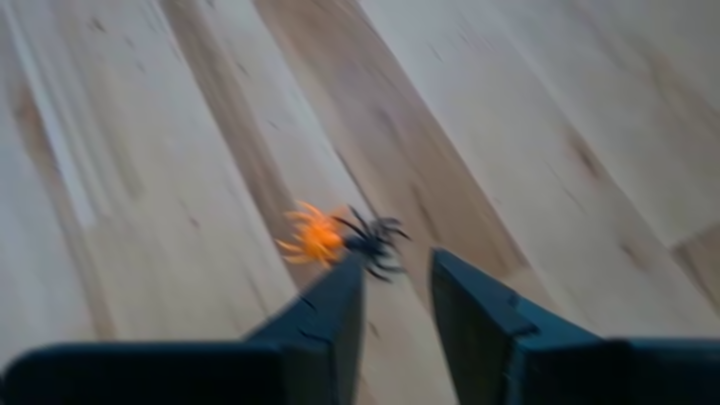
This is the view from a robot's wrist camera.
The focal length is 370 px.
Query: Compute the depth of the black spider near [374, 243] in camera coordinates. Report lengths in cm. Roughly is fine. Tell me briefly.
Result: 15 cm, roughly.
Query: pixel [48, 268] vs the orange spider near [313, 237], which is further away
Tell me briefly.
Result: The farther one is pixel [48, 268].
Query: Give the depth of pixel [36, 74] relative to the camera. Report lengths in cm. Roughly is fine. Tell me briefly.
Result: It's about 20 cm away.
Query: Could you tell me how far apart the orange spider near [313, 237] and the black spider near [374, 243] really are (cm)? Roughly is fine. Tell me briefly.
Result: It comes to 3 cm.
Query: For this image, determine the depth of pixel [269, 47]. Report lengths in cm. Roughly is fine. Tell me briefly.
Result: Around 18 cm.
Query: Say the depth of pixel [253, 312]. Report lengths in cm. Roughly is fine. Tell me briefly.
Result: It's about 16 cm away.
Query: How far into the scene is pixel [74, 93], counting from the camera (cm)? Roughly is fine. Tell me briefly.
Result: Depth: 20 cm.
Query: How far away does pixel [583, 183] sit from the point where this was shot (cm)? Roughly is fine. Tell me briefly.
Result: Estimated at 14 cm.
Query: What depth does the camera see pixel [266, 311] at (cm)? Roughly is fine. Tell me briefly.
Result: 16 cm from the camera.
